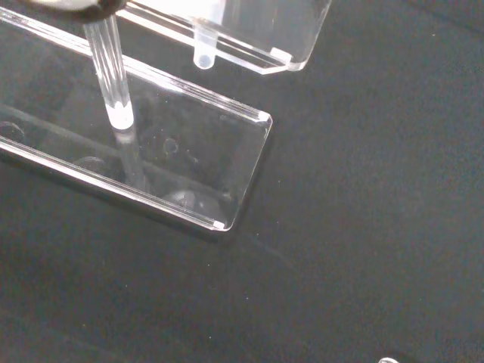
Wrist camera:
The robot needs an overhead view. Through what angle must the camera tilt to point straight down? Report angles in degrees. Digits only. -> 21
